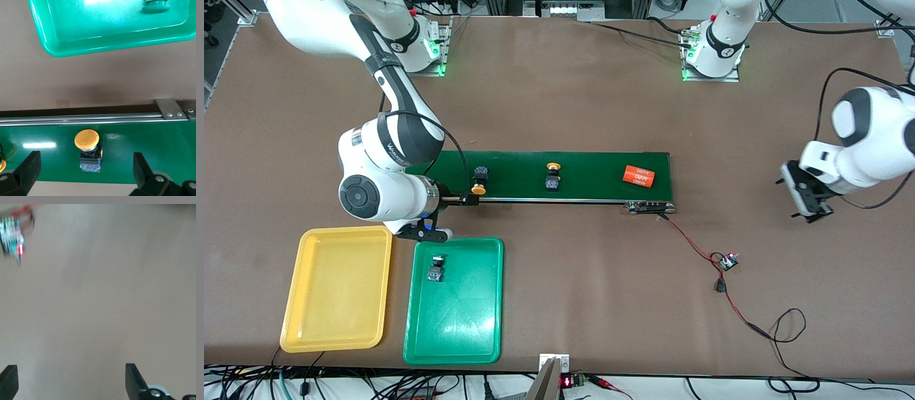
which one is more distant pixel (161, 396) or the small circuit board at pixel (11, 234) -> The small circuit board at pixel (11, 234)
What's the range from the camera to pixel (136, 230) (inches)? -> 12.2 inches
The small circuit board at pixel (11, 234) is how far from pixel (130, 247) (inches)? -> 7.6 inches
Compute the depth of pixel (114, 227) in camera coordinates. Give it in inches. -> 12.0 inches
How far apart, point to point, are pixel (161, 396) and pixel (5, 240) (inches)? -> 11.3 inches
